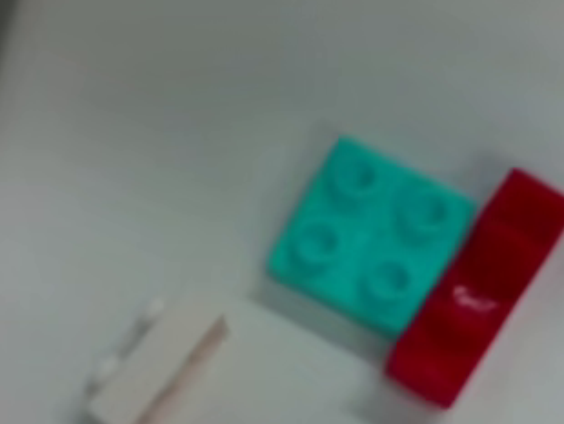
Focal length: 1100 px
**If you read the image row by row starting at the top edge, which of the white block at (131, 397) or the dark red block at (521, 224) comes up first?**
the dark red block

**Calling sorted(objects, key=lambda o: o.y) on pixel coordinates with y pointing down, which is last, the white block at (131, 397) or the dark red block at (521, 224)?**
the white block

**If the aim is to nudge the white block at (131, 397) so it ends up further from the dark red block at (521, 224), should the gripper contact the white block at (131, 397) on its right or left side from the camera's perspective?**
right

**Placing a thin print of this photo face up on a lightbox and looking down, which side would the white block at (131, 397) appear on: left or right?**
left

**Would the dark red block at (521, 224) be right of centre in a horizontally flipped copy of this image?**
no

